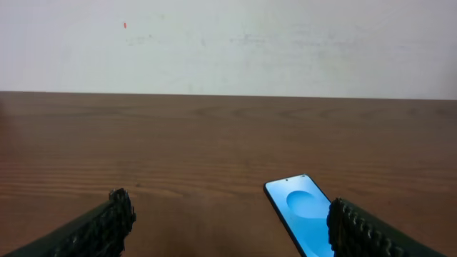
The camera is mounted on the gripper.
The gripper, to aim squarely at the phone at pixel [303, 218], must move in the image down.
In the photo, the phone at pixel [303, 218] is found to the right of the gripper.
